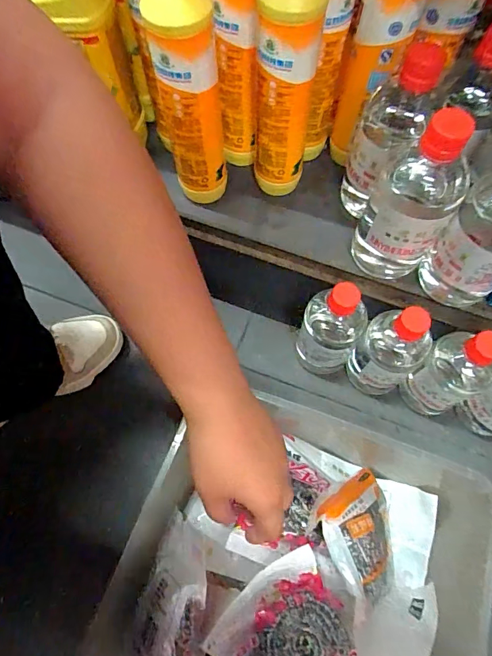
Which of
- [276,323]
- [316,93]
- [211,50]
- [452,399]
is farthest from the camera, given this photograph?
[276,323]

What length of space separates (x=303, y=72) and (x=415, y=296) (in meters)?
0.239

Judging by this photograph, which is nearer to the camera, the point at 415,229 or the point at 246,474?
the point at 246,474

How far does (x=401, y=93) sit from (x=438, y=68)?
0.037m

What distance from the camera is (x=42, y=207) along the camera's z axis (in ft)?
0.674

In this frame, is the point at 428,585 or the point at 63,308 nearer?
the point at 428,585

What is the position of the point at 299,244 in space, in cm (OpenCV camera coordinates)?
(5.8, -9.0, 44.8)

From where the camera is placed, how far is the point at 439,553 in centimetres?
42.6

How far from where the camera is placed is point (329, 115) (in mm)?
443

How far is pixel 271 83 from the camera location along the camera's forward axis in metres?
0.350

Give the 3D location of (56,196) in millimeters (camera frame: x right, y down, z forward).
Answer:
(-93, -65, 204)

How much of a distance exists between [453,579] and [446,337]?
0.240 metres

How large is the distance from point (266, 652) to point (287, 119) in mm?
456

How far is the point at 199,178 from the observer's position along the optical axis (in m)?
0.429

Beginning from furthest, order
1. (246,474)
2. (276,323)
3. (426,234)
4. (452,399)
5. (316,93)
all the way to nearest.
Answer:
(276,323)
(452,399)
(316,93)
(426,234)
(246,474)

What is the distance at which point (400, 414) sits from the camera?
542mm

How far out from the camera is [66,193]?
0.205 meters

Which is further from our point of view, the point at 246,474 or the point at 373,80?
the point at 373,80

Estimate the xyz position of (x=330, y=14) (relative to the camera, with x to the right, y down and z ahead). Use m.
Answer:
(0.068, -0.252, 0.332)

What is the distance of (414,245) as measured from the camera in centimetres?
36.9

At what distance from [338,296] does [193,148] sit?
0.201 metres

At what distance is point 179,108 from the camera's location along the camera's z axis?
1.162 ft

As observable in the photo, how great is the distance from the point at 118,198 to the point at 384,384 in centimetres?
39.1
